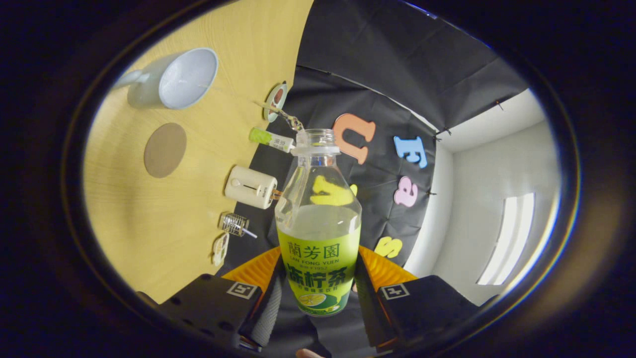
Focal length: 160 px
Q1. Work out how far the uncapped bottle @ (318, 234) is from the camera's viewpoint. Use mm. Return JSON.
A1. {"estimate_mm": 91}

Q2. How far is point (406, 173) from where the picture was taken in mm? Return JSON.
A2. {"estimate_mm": 1082}

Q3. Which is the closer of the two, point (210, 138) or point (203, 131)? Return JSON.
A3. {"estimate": "point (203, 131)"}

